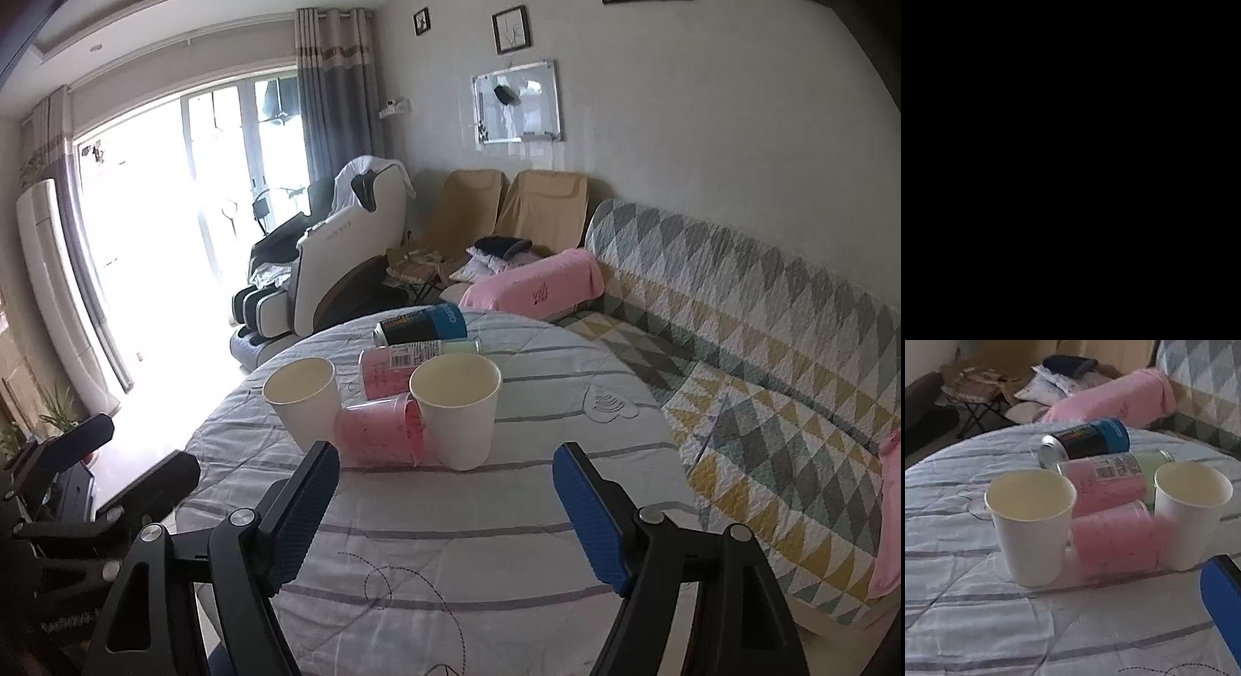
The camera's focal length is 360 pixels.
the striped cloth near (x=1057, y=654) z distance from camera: 25.3 centimeters.
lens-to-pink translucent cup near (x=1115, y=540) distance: 29.2 centimeters.
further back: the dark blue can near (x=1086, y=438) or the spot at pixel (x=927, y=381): The spot at pixel (x=927, y=381).
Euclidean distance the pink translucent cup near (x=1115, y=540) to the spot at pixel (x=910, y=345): 168.5 centimeters.
